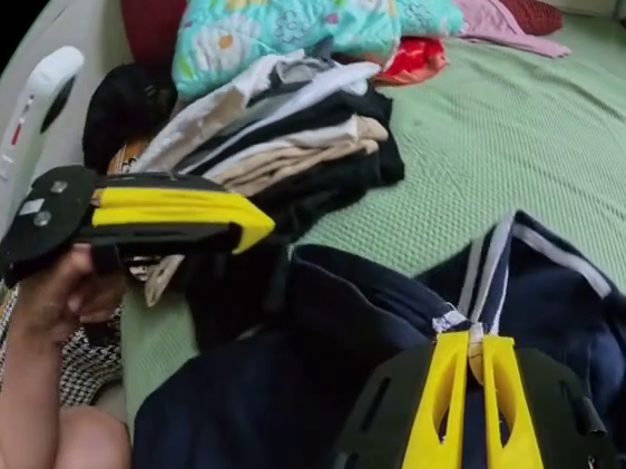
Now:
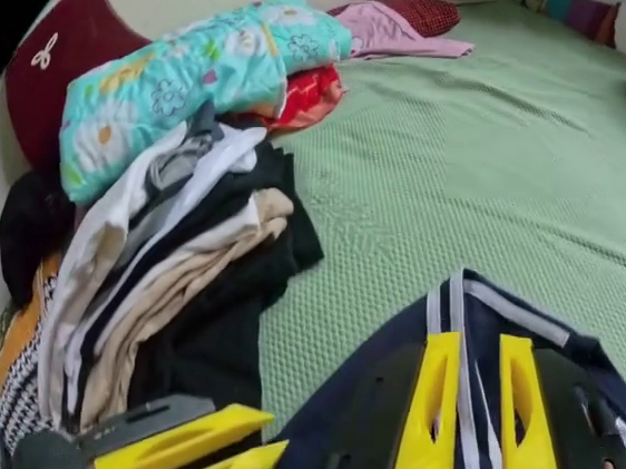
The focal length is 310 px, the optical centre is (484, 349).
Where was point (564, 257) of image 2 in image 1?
[616, 231]
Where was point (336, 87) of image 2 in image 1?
[440, 58]
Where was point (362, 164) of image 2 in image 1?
[452, 122]
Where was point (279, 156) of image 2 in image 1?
[381, 97]
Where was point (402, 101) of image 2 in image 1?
[497, 82]
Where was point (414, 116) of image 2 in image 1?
[506, 95]
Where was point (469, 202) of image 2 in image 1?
[541, 168]
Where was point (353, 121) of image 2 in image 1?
[450, 88]
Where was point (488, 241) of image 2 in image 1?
[551, 201]
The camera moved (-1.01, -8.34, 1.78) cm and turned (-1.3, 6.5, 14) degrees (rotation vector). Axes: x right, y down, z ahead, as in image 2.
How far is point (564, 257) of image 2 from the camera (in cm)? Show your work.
In image 1: (616, 231)
Lens distortion: too large to triangulate
Estimated depth ≈ 36.5 cm
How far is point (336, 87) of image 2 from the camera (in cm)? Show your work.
In image 1: (440, 58)
Lens distortion: too large to triangulate
Estimated depth ≈ 46.6 cm
